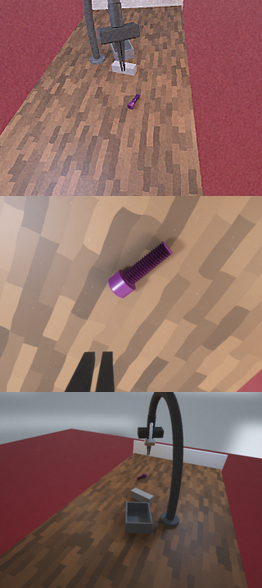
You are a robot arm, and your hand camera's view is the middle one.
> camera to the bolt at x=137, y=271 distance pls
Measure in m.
0.270 meters
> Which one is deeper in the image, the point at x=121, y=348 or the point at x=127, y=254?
the point at x=121, y=348
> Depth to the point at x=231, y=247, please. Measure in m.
0.276 meters
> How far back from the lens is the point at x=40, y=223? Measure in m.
0.268 meters
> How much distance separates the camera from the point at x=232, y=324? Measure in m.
0.327 meters
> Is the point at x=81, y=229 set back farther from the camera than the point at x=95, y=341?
nope
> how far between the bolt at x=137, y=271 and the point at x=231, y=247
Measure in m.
0.117 meters
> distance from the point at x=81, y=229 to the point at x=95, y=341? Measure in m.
0.168 meters
